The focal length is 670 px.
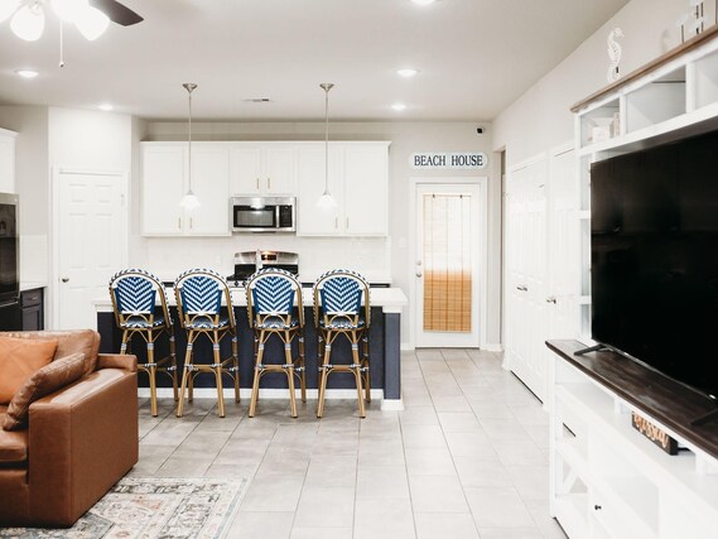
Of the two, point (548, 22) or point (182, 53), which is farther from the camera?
point (182, 53)

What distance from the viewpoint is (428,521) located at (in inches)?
126

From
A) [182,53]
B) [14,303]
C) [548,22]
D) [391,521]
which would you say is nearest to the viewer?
[391,521]

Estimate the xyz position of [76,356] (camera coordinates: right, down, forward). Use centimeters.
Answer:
(-149, 46, 353)

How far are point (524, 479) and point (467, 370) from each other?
311 cm

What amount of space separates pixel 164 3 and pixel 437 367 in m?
4.49

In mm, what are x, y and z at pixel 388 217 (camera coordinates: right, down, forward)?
(333, -593, 7678)

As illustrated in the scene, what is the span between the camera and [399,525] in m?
3.16

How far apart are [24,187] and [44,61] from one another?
2119mm

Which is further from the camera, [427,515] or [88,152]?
[88,152]

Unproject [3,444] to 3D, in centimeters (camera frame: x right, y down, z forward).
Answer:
(-162, 80, 306)

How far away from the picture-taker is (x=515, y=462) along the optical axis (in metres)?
4.05

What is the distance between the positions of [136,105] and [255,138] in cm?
146

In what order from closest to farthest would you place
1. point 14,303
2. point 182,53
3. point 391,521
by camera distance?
1. point 391,521
2. point 182,53
3. point 14,303

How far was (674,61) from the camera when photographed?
7.67 feet

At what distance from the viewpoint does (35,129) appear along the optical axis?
22.6ft

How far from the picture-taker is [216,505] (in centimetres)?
340

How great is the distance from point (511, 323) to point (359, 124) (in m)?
2.97

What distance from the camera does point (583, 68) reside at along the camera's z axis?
15.0ft

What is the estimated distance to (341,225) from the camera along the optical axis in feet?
25.1

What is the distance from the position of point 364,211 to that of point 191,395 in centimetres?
306

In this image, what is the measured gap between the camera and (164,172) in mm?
7620

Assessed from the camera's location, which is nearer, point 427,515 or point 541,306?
point 427,515
